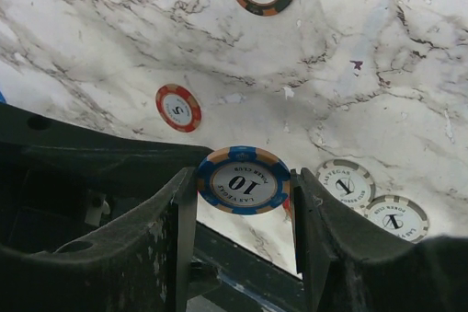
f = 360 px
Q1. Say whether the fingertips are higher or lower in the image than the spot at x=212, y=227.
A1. higher

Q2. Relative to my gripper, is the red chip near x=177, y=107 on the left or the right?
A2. left

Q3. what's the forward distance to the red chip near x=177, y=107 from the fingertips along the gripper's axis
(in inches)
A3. 4.1

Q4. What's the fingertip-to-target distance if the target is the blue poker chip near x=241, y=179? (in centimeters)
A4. 0.5

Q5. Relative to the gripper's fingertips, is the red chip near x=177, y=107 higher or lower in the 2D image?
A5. higher

